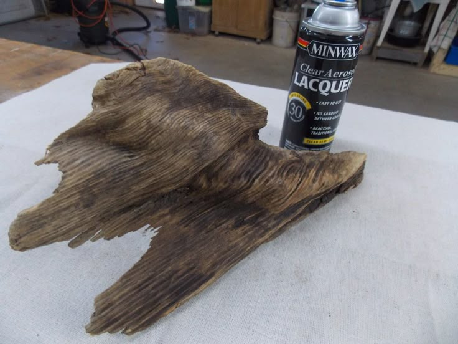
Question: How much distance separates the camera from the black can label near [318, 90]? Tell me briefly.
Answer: That's 19.4 in.

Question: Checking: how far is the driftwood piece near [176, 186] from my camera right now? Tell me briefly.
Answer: I'd say 17.6 in.

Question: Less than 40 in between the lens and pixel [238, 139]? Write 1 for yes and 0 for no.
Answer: 1

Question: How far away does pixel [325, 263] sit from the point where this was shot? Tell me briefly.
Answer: About 17.9 in.

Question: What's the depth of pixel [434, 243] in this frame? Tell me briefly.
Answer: About 18.9 in.

